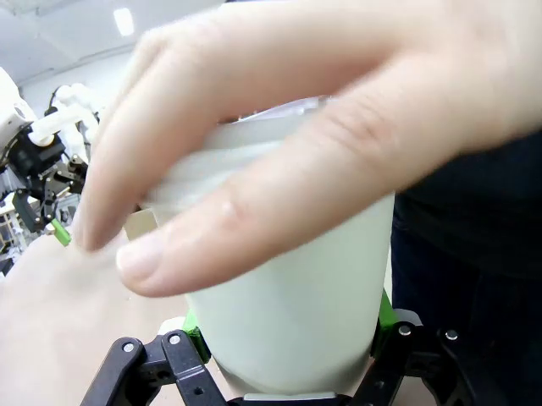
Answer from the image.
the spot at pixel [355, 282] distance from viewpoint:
8.0cm
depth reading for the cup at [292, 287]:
7.6cm
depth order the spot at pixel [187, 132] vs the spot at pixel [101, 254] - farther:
the spot at pixel [101, 254]
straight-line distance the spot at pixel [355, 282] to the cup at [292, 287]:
1.8cm
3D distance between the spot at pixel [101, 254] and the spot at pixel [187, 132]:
56.2cm
